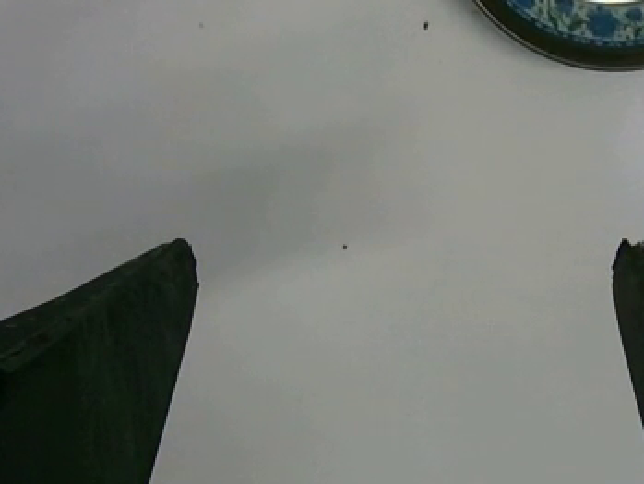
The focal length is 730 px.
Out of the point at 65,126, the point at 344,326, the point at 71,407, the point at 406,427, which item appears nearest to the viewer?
the point at 71,407

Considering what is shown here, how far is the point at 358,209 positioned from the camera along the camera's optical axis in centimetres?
32.1

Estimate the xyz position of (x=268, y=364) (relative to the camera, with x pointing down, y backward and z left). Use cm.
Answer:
(5.8, -36.0, 2.4)

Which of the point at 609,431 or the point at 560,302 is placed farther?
the point at 609,431

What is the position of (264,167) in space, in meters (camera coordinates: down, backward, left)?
(-0.032, -0.316, 0.024)

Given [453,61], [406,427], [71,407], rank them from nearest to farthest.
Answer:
[71,407], [453,61], [406,427]

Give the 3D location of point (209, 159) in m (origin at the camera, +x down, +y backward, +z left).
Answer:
(-0.035, -0.316, 0.047)

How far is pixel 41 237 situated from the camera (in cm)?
33.9

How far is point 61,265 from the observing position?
344 millimetres

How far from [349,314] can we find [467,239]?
0.218 ft

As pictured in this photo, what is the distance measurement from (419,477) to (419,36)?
228 mm

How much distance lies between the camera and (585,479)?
0.379 meters

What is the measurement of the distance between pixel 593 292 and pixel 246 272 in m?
0.161

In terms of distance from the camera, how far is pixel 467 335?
345 mm

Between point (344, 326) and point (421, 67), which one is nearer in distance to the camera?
point (421, 67)

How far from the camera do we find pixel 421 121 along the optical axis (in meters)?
0.301

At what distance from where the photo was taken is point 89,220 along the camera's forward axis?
33.3 cm

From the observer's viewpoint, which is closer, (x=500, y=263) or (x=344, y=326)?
(x=500, y=263)

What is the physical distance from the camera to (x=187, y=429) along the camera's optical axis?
14.96 inches

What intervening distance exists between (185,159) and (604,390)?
230 mm

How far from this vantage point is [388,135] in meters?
0.305

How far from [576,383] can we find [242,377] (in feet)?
0.537

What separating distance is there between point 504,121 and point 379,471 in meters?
0.196
